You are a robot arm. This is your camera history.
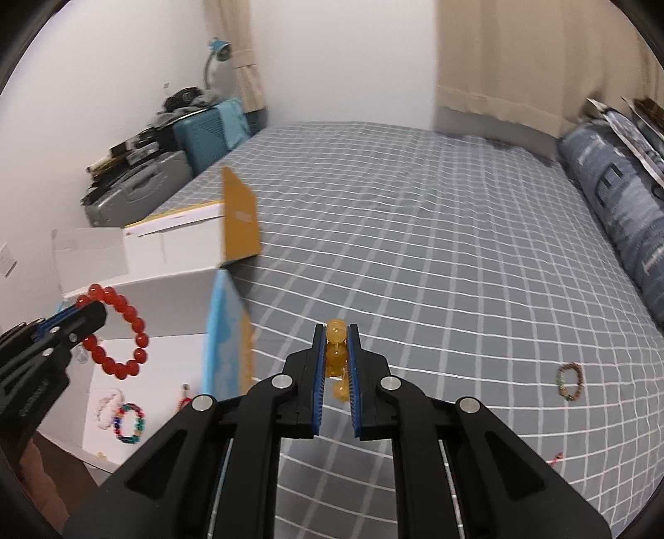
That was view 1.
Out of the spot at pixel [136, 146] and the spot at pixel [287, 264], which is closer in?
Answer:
the spot at pixel [287, 264]
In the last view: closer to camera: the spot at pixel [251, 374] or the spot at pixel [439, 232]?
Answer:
the spot at pixel [251, 374]
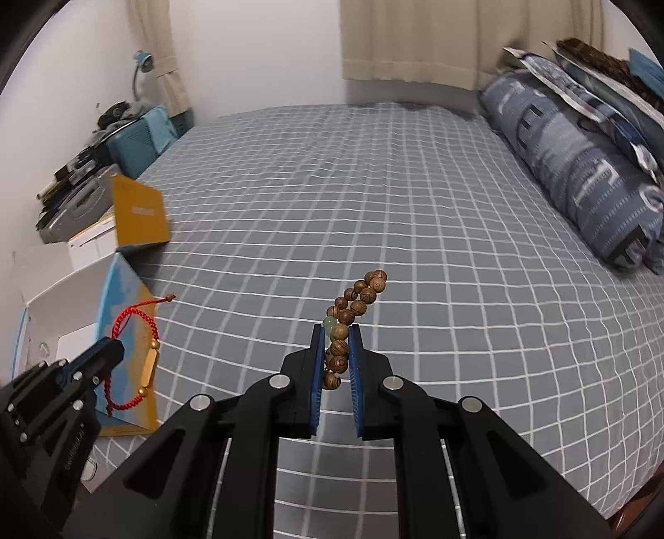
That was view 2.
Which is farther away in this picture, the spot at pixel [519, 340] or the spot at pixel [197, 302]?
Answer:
the spot at pixel [197, 302]
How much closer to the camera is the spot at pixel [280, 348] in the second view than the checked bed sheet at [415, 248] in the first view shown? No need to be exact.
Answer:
18 centimetres
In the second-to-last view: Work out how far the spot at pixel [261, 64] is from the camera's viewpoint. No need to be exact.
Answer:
93 centimetres
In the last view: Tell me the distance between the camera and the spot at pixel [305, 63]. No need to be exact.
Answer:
83 centimetres
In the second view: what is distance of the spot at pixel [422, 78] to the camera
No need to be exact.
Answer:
72 centimetres
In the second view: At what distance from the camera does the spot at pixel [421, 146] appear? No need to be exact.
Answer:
72 centimetres
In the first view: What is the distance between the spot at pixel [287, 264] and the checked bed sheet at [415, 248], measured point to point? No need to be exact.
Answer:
24 centimetres
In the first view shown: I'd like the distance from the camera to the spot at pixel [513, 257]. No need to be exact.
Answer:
44 centimetres
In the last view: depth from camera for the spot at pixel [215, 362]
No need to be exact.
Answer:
28 centimetres
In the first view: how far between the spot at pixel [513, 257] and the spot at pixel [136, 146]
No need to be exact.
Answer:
133 centimetres
